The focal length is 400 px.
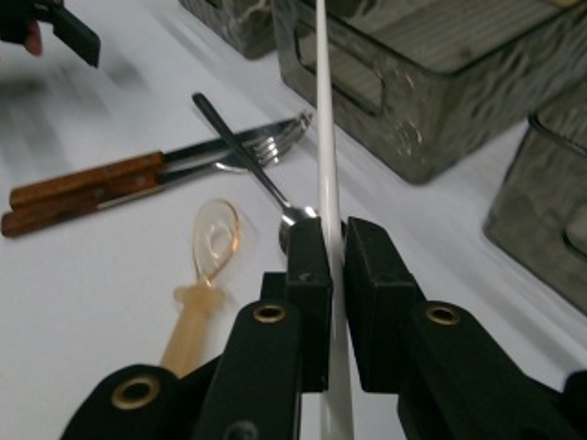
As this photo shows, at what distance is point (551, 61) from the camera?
0.227 metres

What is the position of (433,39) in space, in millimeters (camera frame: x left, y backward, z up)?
(-116, -328, 149)

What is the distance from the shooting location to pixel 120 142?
0.292m

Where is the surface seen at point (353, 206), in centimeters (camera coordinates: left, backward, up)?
(-3.5, -23.4, 0.8)

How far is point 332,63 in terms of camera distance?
0.797 feet

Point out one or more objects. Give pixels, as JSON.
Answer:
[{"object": "stick", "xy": [327, 129]}]

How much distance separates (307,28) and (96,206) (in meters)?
0.170

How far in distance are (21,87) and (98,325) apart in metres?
0.265

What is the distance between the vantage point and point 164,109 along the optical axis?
1.015 ft

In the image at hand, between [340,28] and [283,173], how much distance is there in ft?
0.295

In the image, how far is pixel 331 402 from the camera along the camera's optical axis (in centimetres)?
8.4

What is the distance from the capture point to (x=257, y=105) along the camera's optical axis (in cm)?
30.0

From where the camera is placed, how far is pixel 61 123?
31.2cm

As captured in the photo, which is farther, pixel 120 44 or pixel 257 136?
pixel 120 44

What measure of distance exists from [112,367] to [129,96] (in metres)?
0.224

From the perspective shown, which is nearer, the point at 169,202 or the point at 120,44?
the point at 169,202

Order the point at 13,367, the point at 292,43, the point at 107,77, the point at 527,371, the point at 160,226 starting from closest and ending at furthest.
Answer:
the point at 527,371 < the point at 13,367 < the point at 160,226 < the point at 292,43 < the point at 107,77

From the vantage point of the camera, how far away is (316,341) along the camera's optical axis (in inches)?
2.96
